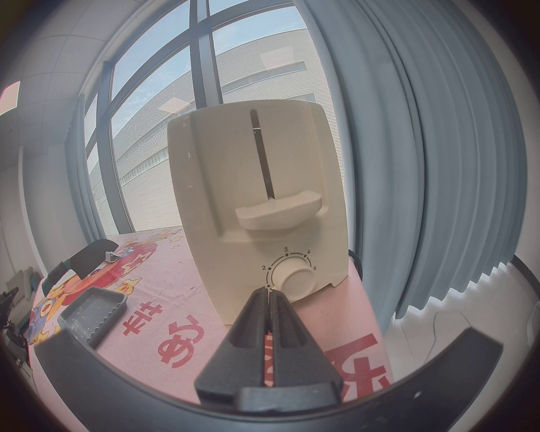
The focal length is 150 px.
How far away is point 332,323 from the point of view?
8.2cm

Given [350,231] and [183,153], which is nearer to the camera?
[183,153]

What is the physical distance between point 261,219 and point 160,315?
150 millimetres

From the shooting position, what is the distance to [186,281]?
0.163 metres

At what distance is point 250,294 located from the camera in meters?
0.091

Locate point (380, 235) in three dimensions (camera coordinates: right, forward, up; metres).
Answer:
(0.342, 0.379, -0.059)

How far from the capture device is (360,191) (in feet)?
1.287

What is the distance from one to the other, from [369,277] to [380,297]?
0.306ft

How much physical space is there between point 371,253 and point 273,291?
0.476 metres

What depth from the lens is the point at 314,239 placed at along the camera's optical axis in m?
0.095

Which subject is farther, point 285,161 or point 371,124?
point 371,124

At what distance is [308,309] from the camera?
0.325ft

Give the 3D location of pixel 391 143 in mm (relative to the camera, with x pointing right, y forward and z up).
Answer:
(325, 294, 193)

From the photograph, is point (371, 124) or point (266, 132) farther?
point (371, 124)

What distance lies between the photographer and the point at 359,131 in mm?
337

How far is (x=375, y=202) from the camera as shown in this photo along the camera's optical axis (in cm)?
36.9

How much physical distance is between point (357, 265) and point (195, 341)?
17.9 centimetres
